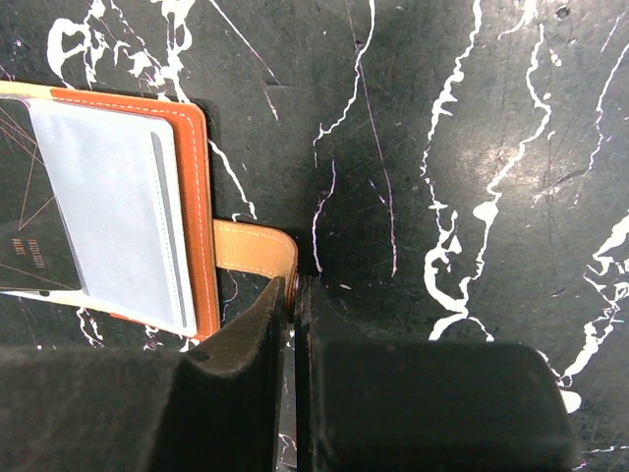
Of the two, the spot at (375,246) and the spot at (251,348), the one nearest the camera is the spot at (251,348).
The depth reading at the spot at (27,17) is 12.6 cm.
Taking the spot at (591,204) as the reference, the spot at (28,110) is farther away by 2.5 cm.
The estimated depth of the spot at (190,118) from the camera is 12.7 cm.
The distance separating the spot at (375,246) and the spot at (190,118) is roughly 7.7 cm.
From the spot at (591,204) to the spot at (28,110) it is 19.2 cm.
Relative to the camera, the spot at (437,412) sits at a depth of 3.1 cm.
